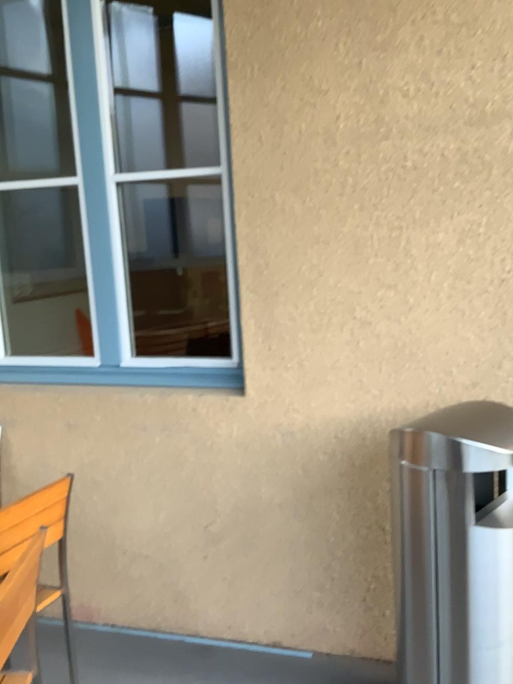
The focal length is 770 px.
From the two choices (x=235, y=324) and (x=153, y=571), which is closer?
(x=235, y=324)

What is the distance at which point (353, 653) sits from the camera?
9.32 feet

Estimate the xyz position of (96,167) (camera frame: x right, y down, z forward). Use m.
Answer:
(-0.63, -0.69, 3.05)

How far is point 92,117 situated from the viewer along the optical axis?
3.02 metres

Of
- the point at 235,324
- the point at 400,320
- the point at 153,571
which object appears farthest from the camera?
the point at 153,571

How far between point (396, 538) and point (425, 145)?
1.24 metres

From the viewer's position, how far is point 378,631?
2799mm

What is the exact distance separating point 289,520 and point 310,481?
0.18 meters

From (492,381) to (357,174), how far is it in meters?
0.82

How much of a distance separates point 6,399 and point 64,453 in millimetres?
346

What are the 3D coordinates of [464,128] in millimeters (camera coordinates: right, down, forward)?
(656, -674, 2422)

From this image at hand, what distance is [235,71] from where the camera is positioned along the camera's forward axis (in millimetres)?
2667

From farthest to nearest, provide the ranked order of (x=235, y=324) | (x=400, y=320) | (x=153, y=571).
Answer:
(x=153, y=571) → (x=235, y=324) → (x=400, y=320)

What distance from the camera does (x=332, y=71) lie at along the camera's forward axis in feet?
8.31

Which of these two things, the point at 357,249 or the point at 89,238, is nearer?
the point at 357,249

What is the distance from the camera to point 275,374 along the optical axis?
9.12 ft

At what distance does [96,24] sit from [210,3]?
553 mm

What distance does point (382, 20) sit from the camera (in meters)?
2.45

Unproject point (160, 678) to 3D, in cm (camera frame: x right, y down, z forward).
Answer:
(-35, 123, 278)

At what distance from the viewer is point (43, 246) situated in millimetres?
4769

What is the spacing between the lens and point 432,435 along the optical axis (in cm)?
205

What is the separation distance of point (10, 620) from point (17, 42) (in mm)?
3745
